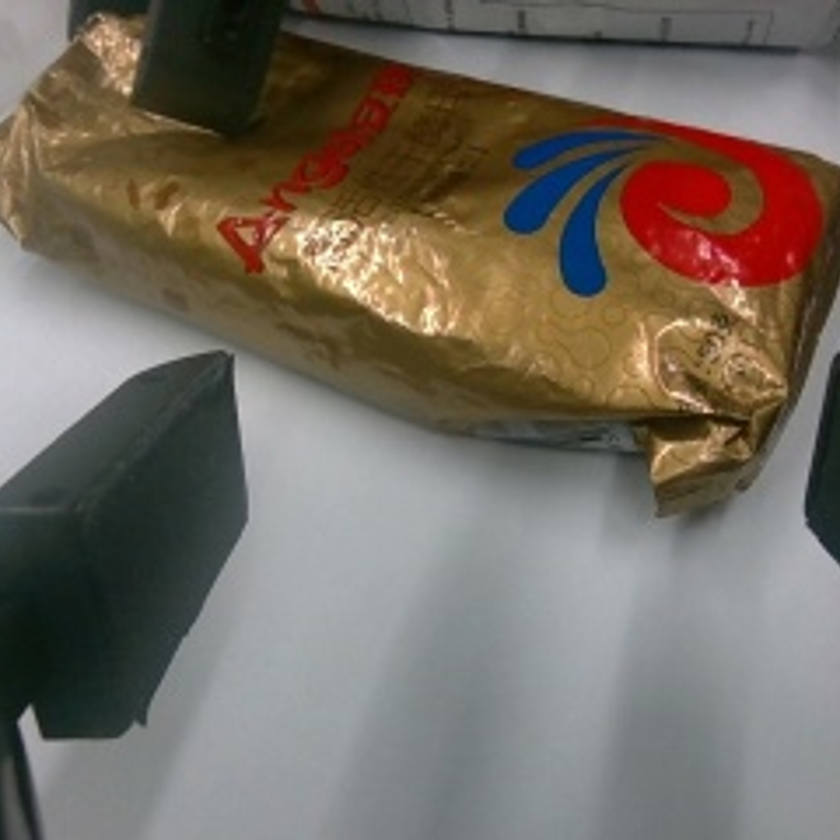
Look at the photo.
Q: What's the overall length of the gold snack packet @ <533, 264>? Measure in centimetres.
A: 17.1 cm
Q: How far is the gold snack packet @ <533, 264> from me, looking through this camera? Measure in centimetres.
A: 13.7 cm
